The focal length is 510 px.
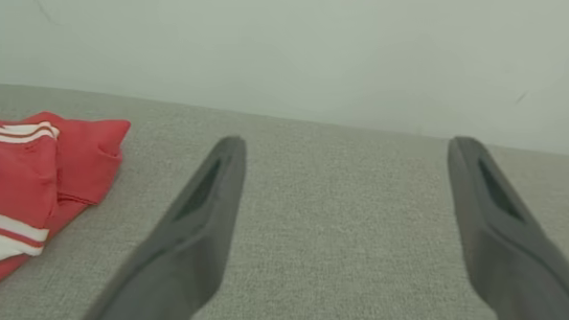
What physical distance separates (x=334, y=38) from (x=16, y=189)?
15.61 inches

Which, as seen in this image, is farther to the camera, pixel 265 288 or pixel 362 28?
pixel 362 28

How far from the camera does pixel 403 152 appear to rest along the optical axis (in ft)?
1.362

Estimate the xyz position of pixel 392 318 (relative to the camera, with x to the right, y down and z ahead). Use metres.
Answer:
(0.054, 0.078, 0.259)

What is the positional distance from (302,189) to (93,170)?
128 mm

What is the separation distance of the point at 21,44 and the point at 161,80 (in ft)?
0.506

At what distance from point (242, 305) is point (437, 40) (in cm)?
42.3

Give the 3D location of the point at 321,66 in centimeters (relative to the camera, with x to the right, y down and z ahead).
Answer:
(4.3, -10.9, 58.6)

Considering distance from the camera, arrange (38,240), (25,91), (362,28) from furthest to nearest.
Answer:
(362,28) > (25,91) > (38,240)

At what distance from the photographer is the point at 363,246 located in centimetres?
30.2

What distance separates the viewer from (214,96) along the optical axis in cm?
60.7

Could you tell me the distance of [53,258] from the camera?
27.2cm

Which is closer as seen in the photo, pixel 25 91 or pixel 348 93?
pixel 25 91

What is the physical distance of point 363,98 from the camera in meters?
0.607

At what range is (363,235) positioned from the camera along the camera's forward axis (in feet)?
1.019

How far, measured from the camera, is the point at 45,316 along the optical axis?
244mm

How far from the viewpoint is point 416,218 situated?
1.092ft

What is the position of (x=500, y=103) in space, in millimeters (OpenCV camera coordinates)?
(269, -70, 610)

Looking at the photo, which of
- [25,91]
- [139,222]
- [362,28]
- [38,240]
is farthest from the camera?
[362,28]

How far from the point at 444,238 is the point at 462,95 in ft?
1.110

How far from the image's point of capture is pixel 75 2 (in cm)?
55.5

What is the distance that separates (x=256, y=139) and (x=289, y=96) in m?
0.213
